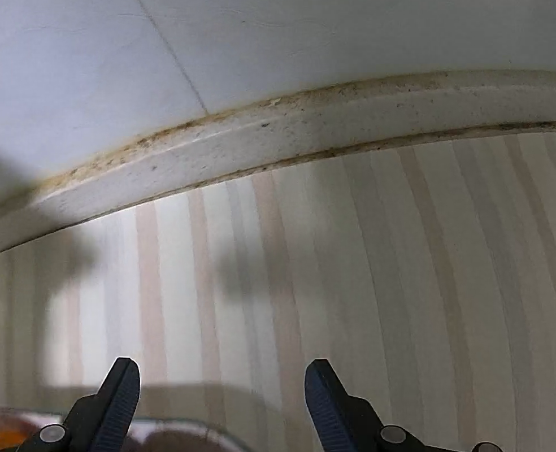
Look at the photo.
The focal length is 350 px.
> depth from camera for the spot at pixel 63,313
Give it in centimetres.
21.0 centimetres
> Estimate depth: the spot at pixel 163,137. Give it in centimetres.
19.3 centimetres
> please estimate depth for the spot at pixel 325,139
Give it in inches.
8.3 inches
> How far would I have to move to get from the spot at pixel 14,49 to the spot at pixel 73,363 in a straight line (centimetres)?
20.0 centimetres
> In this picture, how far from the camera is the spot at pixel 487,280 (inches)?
7.0 inches
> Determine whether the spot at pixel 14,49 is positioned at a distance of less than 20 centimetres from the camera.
Yes
